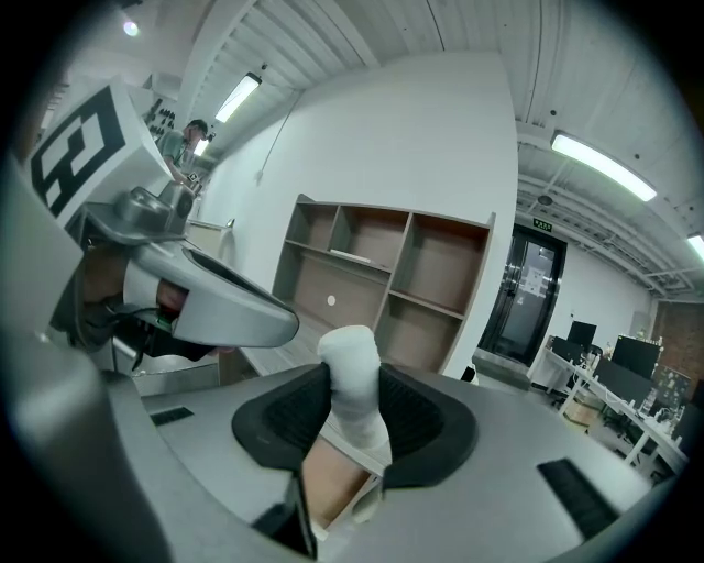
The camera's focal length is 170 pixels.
Could you estimate how far pixel x=238, y=147 is from the camera? (Unit: mm)
=> Around 1884 mm.
Could you estimate how far pixel x=388, y=214 is from the camera? (Unit: mm)
=> Around 599 mm.
Could you estimate how far pixel x=327, y=393 is from the camera? (Unit: mm)
=> Around 96 mm.
Could you estimate how far pixel x=426, y=164 is from the camera? (Unit: mm)
=> Around 593 mm.
